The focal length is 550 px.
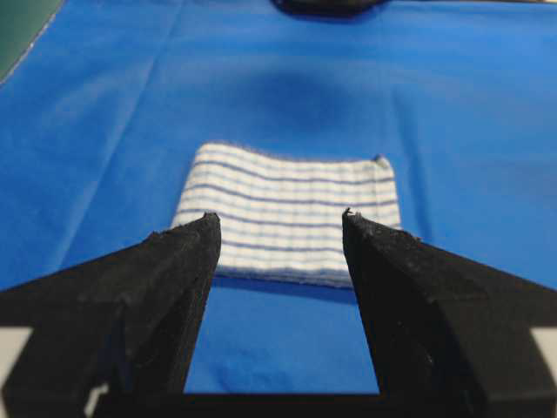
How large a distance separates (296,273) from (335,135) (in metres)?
0.19

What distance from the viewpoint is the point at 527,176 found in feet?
1.65

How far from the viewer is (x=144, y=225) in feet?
1.48

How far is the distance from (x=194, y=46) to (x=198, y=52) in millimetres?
16

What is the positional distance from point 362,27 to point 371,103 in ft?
0.56

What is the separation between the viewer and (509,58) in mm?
652

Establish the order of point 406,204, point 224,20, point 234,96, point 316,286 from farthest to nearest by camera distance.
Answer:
point 224,20 > point 234,96 > point 406,204 > point 316,286

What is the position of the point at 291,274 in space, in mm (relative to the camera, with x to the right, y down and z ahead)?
(16, 51, 405)

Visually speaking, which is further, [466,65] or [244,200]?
[466,65]

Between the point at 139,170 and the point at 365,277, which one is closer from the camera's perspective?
the point at 365,277

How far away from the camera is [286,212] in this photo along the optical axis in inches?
17.86

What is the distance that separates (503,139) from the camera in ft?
1.77

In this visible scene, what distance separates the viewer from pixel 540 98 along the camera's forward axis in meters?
0.59

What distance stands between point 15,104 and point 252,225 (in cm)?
31.0

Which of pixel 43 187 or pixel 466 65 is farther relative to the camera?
pixel 466 65

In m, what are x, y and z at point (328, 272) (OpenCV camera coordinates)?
(0.043, 0.048, 0.402)

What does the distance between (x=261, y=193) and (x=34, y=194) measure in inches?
7.70

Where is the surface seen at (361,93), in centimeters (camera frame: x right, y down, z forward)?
(10.0, -12.1, 59.8)

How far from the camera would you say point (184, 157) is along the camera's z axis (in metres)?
0.52

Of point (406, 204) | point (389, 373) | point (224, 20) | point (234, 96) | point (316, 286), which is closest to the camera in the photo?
point (389, 373)

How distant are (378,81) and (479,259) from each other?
264 mm

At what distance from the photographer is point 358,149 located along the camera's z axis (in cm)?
52.8

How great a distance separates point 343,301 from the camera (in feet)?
1.31
